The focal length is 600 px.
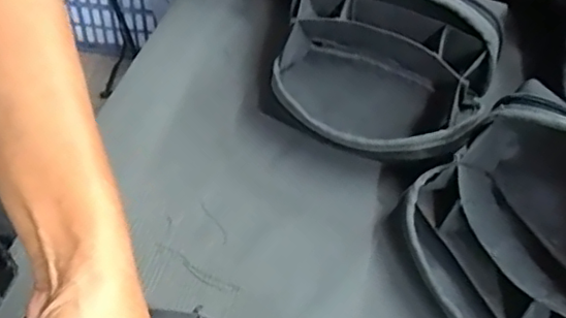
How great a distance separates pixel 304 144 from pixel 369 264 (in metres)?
0.127

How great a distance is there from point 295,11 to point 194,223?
0.190 meters

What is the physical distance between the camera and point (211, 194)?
0.462 m

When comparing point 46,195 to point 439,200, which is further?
point 439,200

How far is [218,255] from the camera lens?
0.427 meters

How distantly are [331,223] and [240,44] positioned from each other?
0.724 feet

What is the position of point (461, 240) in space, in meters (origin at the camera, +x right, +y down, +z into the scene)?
(0.121, 0.055, 0.406)

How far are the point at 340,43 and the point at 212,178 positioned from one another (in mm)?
162

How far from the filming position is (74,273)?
0.803 feet

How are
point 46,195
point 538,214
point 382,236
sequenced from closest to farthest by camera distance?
point 46,195 → point 538,214 → point 382,236

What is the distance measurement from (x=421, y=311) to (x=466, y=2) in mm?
232

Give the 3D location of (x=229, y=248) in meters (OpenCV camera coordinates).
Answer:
(-0.039, 0.065, 0.433)

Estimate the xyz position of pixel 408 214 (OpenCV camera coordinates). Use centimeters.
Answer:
(8.6, 3.8, 40.9)

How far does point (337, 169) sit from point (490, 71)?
142mm

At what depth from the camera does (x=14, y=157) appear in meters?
0.267

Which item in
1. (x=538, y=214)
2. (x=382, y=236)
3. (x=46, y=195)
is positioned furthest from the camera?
(x=382, y=236)

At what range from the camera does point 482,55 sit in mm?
455

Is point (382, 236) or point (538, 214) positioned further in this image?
point (382, 236)

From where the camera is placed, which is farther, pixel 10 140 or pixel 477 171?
pixel 477 171

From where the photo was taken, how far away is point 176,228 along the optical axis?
17.18 inches

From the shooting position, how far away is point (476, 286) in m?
0.392

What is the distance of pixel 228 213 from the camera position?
0.453 m

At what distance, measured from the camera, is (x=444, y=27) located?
47.1cm
